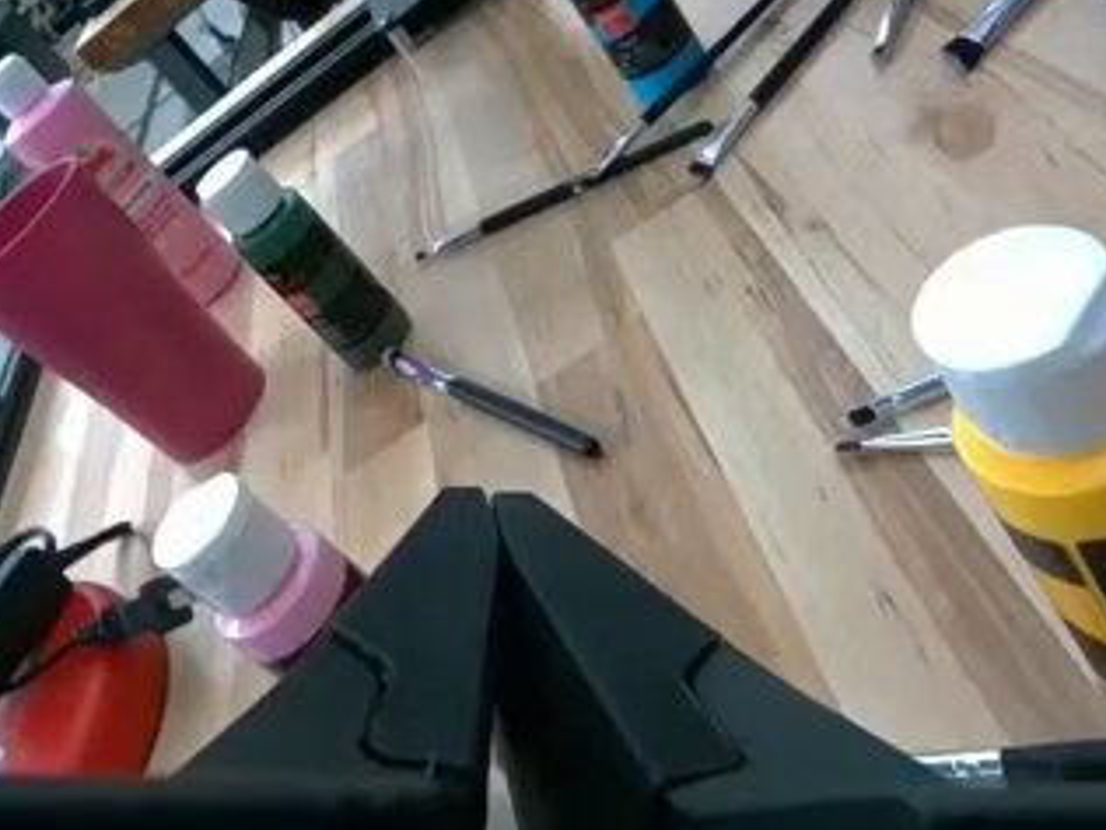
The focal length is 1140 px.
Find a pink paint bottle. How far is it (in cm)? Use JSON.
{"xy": [264, 569], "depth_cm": 26.9}
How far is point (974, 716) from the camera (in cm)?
22.1
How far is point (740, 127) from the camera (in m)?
0.408
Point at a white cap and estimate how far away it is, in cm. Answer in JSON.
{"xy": [1034, 341], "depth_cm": 15.1}
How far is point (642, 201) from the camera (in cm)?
42.1
